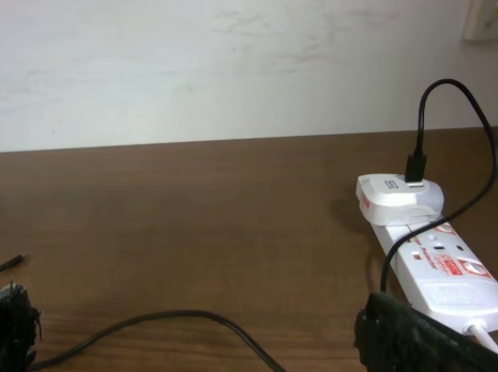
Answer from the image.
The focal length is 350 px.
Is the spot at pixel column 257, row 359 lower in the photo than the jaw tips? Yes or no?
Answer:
yes
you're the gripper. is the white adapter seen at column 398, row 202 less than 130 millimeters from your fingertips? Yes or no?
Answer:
no
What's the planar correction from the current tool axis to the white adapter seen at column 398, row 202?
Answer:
188 millimeters right; 86 millimeters down
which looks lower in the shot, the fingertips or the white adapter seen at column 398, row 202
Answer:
the fingertips
